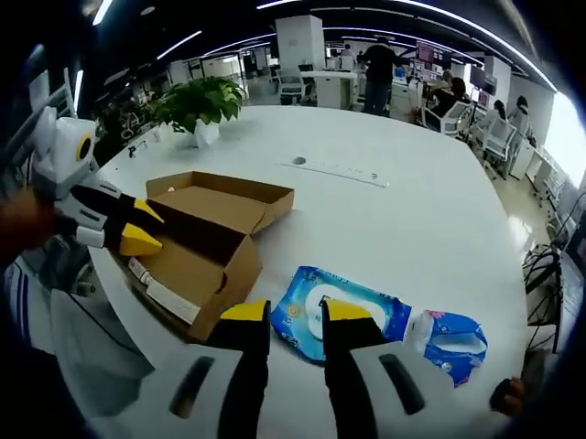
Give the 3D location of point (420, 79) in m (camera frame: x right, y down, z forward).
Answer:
(1.985, -2.148, 1.936)

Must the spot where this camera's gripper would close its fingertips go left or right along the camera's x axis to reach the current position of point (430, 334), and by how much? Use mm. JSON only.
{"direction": "right", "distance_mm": 163}

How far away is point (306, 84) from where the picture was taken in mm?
2702

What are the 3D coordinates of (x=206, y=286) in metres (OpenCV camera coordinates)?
(-0.149, 0.121, 0.291)

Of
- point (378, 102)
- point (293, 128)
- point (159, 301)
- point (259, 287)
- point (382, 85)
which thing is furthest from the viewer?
point (378, 102)

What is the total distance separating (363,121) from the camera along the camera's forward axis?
75.9 centimetres

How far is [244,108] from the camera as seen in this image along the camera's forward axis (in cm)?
107.8

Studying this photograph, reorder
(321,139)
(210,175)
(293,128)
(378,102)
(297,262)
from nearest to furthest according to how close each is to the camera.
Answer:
(297,262) → (210,175) → (321,139) → (293,128) → (378,102)

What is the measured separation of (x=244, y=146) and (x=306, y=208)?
0.395 m

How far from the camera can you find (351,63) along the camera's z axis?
3.784 m

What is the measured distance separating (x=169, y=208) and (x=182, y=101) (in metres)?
0.465

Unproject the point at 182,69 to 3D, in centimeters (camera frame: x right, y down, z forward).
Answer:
(-374.7, -494.6, 426.6)

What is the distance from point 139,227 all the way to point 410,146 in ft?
2.573

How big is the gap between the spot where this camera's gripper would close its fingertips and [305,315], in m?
0.117

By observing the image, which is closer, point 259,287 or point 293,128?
point 259,287

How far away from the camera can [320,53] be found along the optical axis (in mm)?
3914

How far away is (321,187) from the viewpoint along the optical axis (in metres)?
0.448

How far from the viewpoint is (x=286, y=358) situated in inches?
8.27

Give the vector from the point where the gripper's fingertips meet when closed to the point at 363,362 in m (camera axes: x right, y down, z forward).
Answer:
(0.013, -0.004, -0.078)

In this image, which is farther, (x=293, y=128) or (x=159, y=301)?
(x=293, y=128)

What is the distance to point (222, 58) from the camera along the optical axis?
431.5cm

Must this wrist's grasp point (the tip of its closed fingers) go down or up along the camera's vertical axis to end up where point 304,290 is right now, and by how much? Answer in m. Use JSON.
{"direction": "down", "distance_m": 0.044}

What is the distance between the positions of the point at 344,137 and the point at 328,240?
17.91 inches

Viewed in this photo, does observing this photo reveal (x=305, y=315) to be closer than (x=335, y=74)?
Yes

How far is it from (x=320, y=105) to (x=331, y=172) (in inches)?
115.42

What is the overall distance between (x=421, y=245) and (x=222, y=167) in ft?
1.871

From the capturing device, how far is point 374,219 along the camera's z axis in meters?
0.367
